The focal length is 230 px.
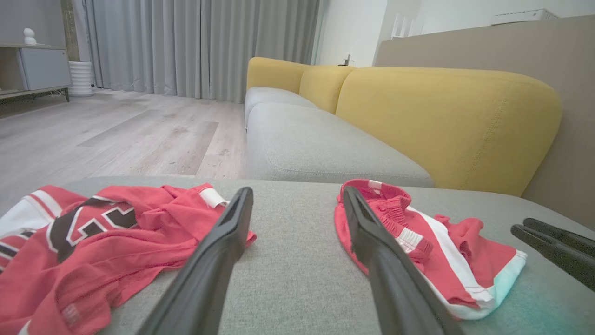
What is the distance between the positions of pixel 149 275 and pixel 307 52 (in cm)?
378.7

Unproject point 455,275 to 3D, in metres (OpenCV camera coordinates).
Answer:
(0.158, 0.098, 0.222)

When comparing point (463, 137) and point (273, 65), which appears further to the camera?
point (273, 65)

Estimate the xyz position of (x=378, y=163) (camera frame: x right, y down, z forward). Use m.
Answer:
(0.246, -0.041, 0.689)

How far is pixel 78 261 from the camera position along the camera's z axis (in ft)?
0.497

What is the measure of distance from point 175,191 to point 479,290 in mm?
347

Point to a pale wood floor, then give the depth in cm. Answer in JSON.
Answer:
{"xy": [116, 134], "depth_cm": 153.0}

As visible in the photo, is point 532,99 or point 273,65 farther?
point 273,65

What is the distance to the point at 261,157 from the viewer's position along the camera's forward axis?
0.681m

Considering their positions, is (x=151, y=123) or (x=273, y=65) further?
(x=273, y=65)

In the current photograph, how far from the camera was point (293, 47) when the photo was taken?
3.340m

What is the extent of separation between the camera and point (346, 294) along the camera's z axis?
8.32 inches

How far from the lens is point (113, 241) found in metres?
0.187

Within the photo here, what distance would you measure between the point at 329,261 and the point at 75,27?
360.8 centimetres

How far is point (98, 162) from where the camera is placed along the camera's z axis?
114.7 cm

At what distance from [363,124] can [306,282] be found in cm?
117.8

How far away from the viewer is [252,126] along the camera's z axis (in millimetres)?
1097

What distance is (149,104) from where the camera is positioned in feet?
8.270

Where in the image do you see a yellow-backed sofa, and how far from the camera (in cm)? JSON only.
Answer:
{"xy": [441, 121], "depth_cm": 76.0}
